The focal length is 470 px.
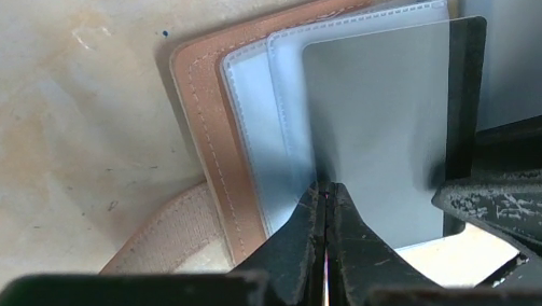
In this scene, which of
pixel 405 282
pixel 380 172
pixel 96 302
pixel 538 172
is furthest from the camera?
pixel 380 172

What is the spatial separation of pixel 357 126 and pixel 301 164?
0.02m

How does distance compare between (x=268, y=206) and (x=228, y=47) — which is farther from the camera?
(x=268, y=206)

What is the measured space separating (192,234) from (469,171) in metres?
0.10

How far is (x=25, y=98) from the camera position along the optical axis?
11.0cm

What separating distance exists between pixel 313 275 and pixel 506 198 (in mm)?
84

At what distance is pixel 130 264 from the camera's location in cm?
13.0

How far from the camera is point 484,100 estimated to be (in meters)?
0.16

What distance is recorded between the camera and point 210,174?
0.13 meters

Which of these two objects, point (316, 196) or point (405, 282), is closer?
point (405, 282)

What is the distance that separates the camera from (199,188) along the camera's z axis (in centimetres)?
13.6

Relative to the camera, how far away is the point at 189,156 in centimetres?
13.2

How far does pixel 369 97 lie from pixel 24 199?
0.09 metres

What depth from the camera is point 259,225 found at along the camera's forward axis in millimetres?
145

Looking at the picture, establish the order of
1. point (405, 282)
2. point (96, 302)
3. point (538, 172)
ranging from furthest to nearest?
point (538, 172) > point (405, 282) > point (96, 302)

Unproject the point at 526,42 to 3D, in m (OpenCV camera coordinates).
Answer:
(0.089, -0.038, 0.151)

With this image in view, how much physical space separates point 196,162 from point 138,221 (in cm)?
2.3

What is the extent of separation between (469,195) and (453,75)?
0.04m

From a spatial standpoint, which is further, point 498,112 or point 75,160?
point 498,112

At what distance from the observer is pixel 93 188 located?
4.93 inches

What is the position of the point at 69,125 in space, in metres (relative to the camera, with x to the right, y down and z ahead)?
(-0.047, -0.007, 0.116)

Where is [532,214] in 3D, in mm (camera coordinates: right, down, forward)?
(81, 19, 136)

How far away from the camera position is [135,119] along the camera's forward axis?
0.12 m
